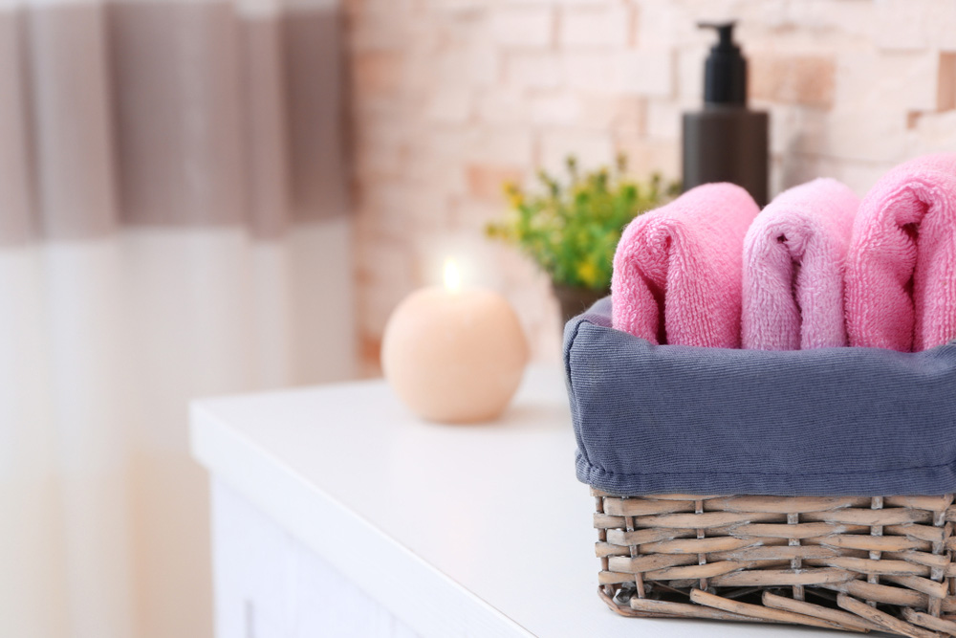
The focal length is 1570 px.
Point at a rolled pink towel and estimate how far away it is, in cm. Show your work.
Location: (798, 269)
Edge pixels: (779, 349), (819, 179)
Span in the image = √((819 − 779)² + (349 − 179)²) = 175 px
True span ≈ 9.5 cm
Depth = focal length × true span / span in the image = 1570 × 9.5 / 175 = 85.2 cm
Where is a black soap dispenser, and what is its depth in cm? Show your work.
Location: (726, 125)
Edge pixels: (720, 24), (729, 181)
Span in the image = √((729 − 720)² + (181 − 24)²) = 157 px
True span ≈ 11.5 cm
Depth = focal length × true span / span in the image = 1570 × 11.5 / 157 = 115.0 cm
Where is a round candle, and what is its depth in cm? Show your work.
Location: (454, 352)
Edge pixels: (399, 306), (510, 398)
Span in the image = √((510 − 399)² + (398 − 306)²) = 144 px
True span ≈ 10.7 cm
Depth = focal length × true span / span in the image = 1570 × 10.7 / 144 = 116.7 cm
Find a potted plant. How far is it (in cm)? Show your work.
Location: (577, 226)
Edge pixels: (532, 258), (656, 174)
Span in the image = √((656 − 532)² + (258 − 174)²) = 150 px
True span ≈ 11.8 cm
Depth = focal length × true span / span in the image = 1570 × 11.8 / 150 = 123.5 cm
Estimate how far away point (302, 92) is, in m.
1.711
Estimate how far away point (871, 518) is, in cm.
83.0
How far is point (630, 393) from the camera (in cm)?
83.6
